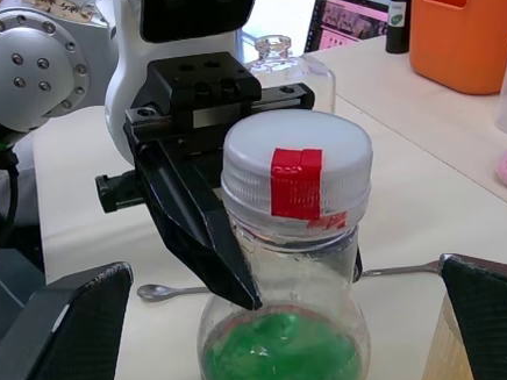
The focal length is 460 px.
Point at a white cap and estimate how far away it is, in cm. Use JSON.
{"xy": [316, 203], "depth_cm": 10.3}
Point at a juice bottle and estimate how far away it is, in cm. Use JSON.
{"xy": [283, 365], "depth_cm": 14.1}
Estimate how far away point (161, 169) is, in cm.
16.1
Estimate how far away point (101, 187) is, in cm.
16.1
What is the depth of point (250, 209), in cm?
10.9
